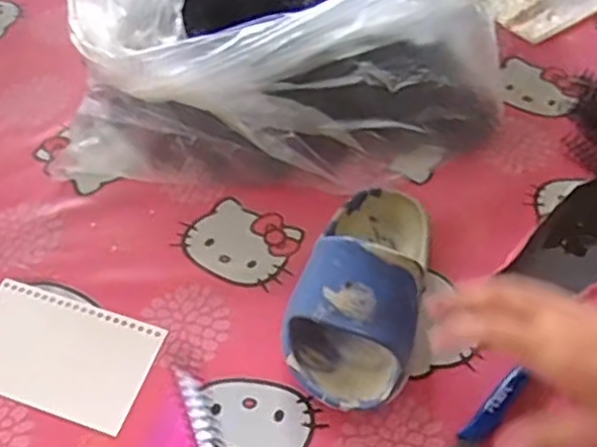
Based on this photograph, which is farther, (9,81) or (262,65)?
(9,81)

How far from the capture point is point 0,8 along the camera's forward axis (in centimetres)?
69.2

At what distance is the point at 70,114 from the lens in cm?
59.4

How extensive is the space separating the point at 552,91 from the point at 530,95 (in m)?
0.02

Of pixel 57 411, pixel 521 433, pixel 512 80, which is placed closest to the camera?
pixel 521 433

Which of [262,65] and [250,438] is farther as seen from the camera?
[262,65]

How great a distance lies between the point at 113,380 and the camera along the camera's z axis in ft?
1.47

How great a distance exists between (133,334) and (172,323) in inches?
1.08

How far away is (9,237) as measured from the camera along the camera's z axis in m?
0.51

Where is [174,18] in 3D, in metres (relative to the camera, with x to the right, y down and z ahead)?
(-0.100, -0.165, 0.538)

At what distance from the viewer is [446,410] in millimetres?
443

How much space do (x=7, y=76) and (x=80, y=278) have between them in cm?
25.5

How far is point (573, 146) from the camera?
0.59 metres

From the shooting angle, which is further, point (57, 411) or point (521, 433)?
point (57, 411)

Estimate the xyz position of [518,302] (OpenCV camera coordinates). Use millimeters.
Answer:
(126, 45, 403)

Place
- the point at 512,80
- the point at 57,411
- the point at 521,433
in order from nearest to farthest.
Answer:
1. the point at 521,433
2. the point at 57,411
3. the point at 512,80

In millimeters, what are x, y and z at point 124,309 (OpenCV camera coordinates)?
(-124, 61, 479)

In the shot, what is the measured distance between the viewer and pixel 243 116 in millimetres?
530

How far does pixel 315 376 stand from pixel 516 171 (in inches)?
10.12

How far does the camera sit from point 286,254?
516 millimetres

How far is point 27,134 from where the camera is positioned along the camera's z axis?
58.2 cm

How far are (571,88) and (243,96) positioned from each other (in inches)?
12.27

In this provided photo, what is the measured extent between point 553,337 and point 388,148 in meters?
0.22
